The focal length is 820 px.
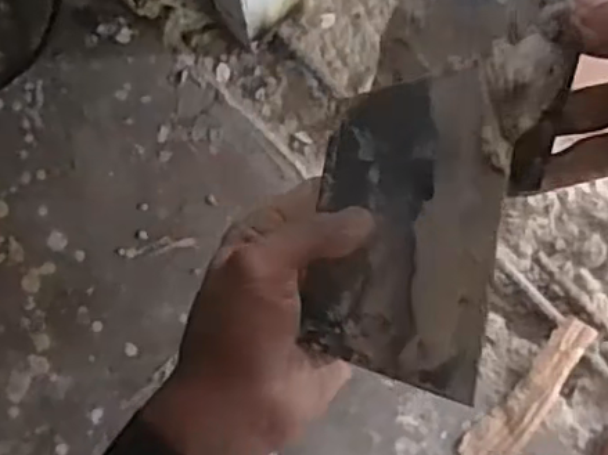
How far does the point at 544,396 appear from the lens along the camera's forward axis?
22.70 inches

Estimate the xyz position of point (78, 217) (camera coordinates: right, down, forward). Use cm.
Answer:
(-16.7, -0.7, 60.4)

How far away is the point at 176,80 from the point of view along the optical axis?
607 mm

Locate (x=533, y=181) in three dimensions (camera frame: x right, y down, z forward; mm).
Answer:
(98, -20, 354)

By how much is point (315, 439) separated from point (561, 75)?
337 mm

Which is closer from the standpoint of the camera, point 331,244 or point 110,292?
point 331,244

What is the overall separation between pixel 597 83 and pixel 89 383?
1.330 feet

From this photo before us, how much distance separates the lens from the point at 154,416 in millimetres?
362

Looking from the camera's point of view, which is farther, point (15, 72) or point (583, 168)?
point (15, 72)

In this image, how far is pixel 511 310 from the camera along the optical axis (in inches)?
23.36

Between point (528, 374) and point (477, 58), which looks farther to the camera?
point (528, 374)

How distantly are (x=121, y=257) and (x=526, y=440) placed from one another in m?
0.316

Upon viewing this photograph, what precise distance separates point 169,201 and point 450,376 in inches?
12.67

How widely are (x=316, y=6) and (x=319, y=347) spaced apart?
31.7 cm

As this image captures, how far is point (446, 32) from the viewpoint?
0.379 m

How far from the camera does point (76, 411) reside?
0.584m

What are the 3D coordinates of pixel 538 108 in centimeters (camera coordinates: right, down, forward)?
(9.5, -4.8, 33.7)

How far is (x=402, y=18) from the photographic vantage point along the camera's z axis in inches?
15.46

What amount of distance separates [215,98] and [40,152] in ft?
0.453

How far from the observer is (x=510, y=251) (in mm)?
616

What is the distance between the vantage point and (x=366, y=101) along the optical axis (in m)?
0.403
